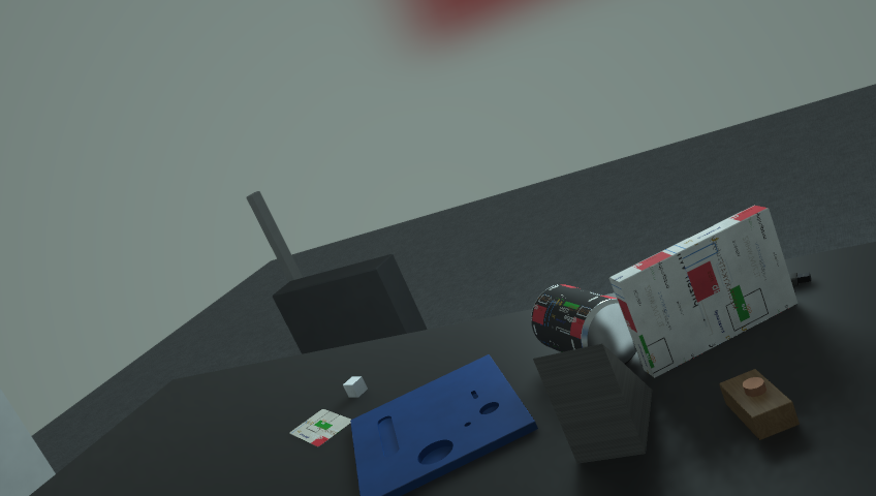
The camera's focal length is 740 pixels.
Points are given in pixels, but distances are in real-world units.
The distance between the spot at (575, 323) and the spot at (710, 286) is 0.134 m.
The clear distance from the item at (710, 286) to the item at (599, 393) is 0.019 m.
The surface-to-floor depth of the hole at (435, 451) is 0.008 m.
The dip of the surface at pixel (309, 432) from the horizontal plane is 0 deg.
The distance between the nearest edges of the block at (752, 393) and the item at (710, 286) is 0.088 m.
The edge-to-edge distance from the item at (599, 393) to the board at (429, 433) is 0.050 m.
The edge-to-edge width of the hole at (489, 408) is 0.022 m.
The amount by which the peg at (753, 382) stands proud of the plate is 0.008 m.
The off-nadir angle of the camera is 75 deg.
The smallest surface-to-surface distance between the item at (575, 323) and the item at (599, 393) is 0.039 m.
